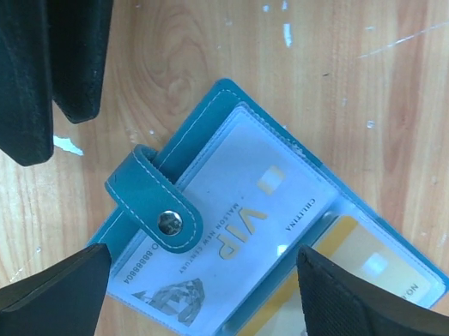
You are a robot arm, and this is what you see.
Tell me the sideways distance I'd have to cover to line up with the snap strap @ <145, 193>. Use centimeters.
left: 1.9 centimeters
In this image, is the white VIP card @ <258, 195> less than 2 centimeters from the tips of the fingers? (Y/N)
N
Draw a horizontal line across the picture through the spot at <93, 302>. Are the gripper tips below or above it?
above
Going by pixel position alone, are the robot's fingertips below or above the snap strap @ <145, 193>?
below
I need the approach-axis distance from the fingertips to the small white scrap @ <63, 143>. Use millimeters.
35 millimeters
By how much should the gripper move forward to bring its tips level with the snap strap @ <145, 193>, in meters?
0.009 meters
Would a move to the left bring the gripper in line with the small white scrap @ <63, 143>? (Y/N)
Y
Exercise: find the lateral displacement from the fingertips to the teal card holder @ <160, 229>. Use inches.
left: 0.5 inches
